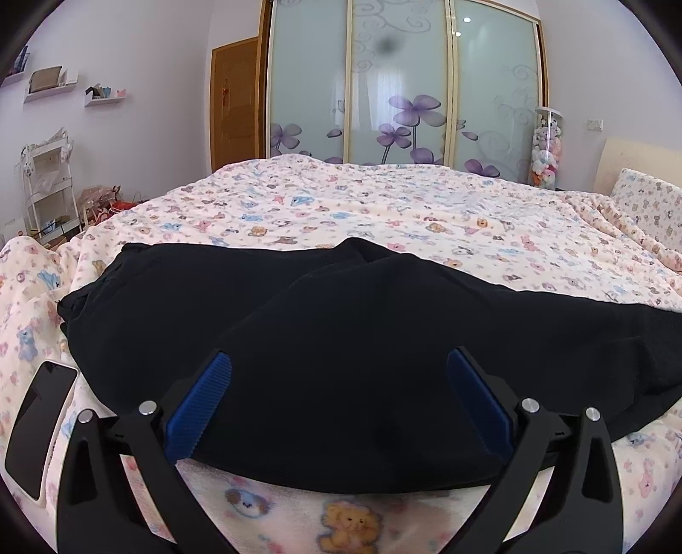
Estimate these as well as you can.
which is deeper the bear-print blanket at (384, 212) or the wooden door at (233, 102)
the wooden door
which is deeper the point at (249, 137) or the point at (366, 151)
the point at (249, 137)
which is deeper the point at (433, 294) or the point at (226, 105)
the point at (226, 105)
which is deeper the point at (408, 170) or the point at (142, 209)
the point at (408, 170)
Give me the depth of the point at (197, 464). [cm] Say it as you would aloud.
eleven centimetres
